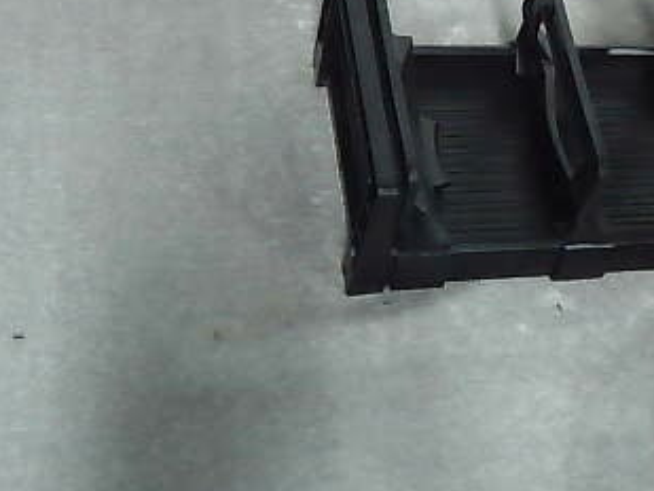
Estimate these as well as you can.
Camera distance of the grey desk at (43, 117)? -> approx. 42.1 centimeters
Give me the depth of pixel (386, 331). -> approx. 39.1 centimeters
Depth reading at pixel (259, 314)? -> approx. 38.8 centimeters
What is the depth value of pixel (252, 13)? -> approx. 46.2 centimeters
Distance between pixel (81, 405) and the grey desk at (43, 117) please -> approx. 13.0 centimeters
